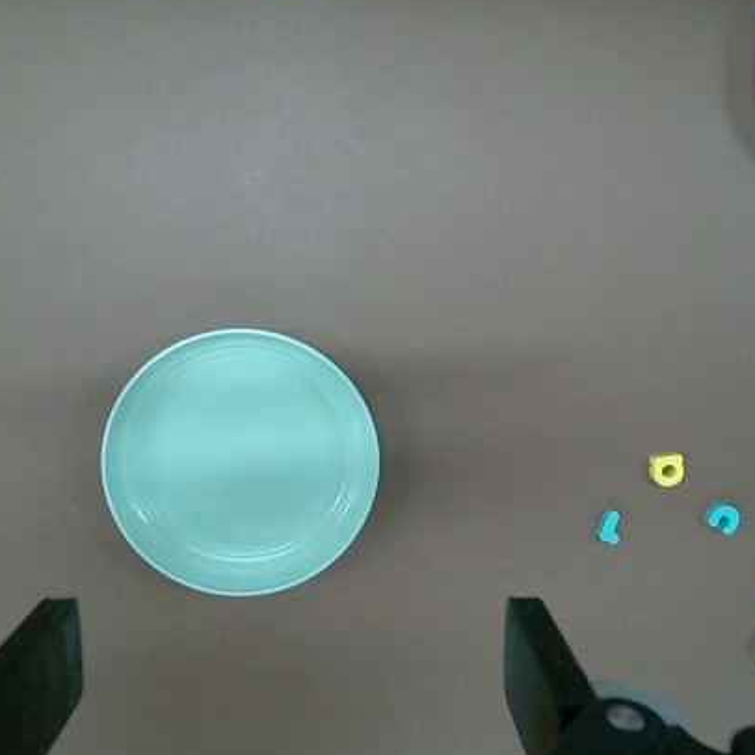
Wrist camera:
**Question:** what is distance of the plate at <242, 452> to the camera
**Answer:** 21.1 in

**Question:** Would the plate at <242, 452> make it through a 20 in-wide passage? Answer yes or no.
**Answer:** yes

